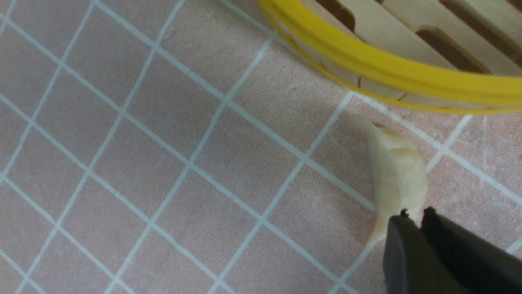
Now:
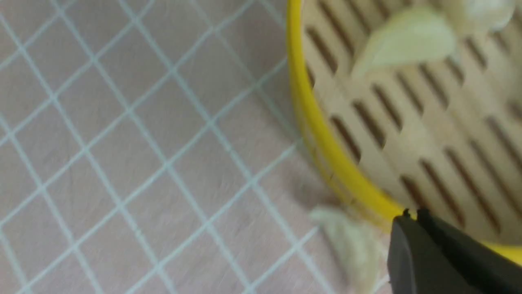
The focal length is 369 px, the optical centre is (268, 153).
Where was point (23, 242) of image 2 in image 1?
out of view
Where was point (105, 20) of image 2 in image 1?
out of view
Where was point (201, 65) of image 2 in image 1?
out of view
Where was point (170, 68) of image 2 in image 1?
out of view
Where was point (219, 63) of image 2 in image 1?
out of view
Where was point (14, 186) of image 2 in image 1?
out of view
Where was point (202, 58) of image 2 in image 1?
out of view
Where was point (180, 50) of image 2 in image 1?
out of view
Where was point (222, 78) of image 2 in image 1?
out of view
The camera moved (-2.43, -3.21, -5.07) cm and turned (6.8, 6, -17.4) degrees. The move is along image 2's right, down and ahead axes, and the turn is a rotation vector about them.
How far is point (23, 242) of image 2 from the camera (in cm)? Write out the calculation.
In image 1: out of view, so can't triangulate
Depth ≈ 27.2 cm
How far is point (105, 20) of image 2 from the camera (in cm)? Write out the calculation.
In image 1: out of view, so can't triangulate
Depth ≈ 28.7 cm
